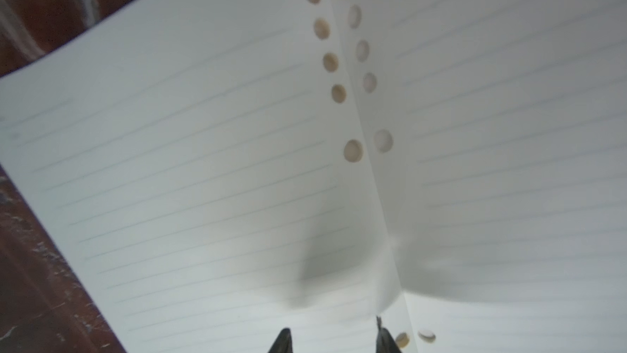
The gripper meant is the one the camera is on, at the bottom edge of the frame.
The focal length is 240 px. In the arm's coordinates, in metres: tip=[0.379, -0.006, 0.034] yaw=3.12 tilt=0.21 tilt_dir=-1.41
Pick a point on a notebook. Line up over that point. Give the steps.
Notebook: pixel (311, 165)
Where the gripper would land: (335, 314)
Error right in the image: about -0.009 m
Error up in the image: about 0.064 m
Image right, in the arm's axes = (cos(yaw), sin(yaw)) = (cos(3.12), sin(3.12)) = (-1.000, 0.022)
Image up, in the arm's axes = (-sin(yaw), cos(yaw)) = (-0.022, -1.000)
Move = error right * image right + error up * image up = -0.009 * (-1.000, 0.022) + 0.064 * (-0.022, -1.000) = (0.008, -0.064) m
New position = tip + move = (0.379, -0.006) + (0.008, -0.064) = (0.387, -0.070) m
Length of the move = sqrt(0.008^2 + (-0.064)^2) = 0.064 m
Already lined up (within 0.02 m)? 0.064 >= 0.02, so no
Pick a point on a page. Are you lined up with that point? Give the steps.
Page: pixel (177, 129)
Where the gripper would land: (335, 314)
Error right in the image: about -0.061 m
Error up in the image: about 0.076 m
Image right, in the arm's axes = (cos(yaw), sin(yaw)) = (cos(3.12), sin(3.12)) = (-1.000, 0.022)
Image up, in the arm's axes = (-sin(yaw), cos(yaw)) = (-0.022, -1.000)
Move = error right * image right + error up * image up = -0.061 * (-1.000, 0.022) + 0.076 * (-0.022, -1.000) = (0.059, -0.077) m
New position = tip + move = (0.379, -0.006) + (0.059, -0.077) = (0.438, -0.083) m
Length of the move = sqrt(0.059^2 + (-0.077)^2) = 0.097 m
Lined up (within 0.02 m)? 0.097 >= 0.02, so no
